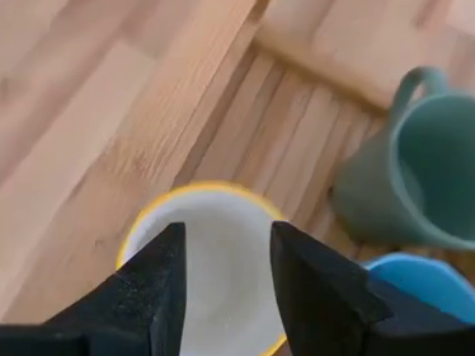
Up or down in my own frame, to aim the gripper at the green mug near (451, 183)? Down.
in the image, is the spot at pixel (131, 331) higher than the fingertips No.
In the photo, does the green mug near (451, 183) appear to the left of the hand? No.
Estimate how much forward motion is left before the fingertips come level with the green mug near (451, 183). 0.168 m.
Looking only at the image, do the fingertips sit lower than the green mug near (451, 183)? Yes.
